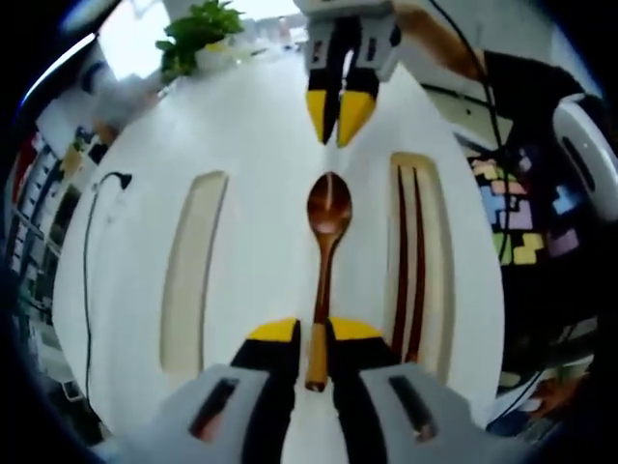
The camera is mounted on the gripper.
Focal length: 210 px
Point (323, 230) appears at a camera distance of 163mm.
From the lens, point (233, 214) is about 196mm away.
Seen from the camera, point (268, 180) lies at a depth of 210mm.
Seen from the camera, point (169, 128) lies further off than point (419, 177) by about 168mm.
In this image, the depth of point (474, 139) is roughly 302mm.
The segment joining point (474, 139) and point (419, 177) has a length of 299mm.
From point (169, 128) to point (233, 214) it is 389mm.
